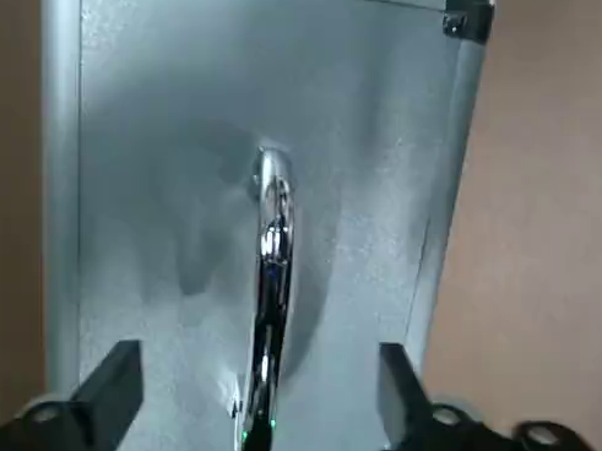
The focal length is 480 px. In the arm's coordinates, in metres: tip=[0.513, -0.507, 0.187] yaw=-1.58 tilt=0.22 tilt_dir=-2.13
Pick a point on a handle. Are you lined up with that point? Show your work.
Handle: pixel (274, 169)
Spot straight below the gripper: (262, 355)
Gap right in the picture ~ 0.006 m
Gap up in the picture ~ 0.059 m
Picture right, in the arm's axes = (cos(yaw), sin(yaw)) = (cos(-1.58), sin(-1.58)) = (-0.009, -1.000)
Picture up, in the arm's axes = (-sin(yaw), cos(yaw)) = (1.000, -0.009)
Move = gap right * picture right + gap up * picture up = 0.006 * (-0.009, -1.000) + 0.059 * (1.000, -0.009) = (0.059, -0.007) m
New position = tip + move = (0.513, -0.507) + (0.059, -0.007) = (0.572, -0.514) m
Length of the move = sqrt(0.059**2 + (-0.007)**2) = 0.059 m
Lined up (within 0.02 m)? 0.059 >= 0.02, so no
